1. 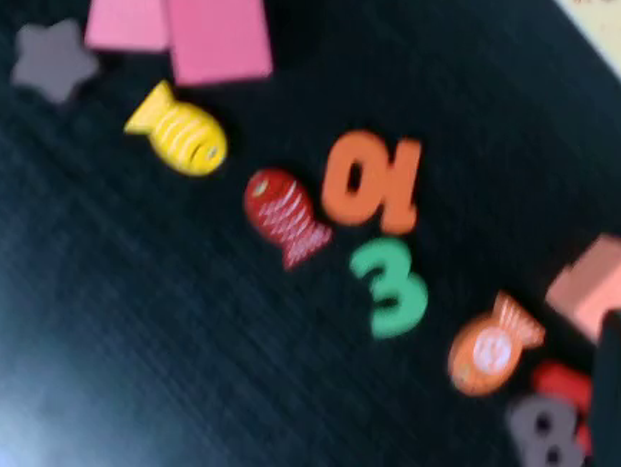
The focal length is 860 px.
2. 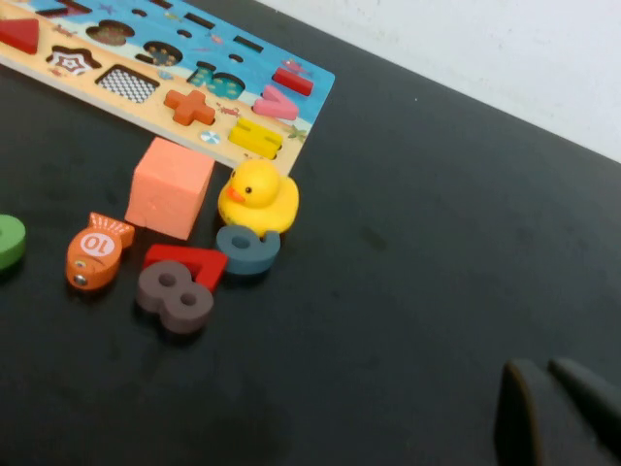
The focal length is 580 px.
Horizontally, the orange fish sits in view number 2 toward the left.
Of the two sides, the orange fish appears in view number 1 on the right.
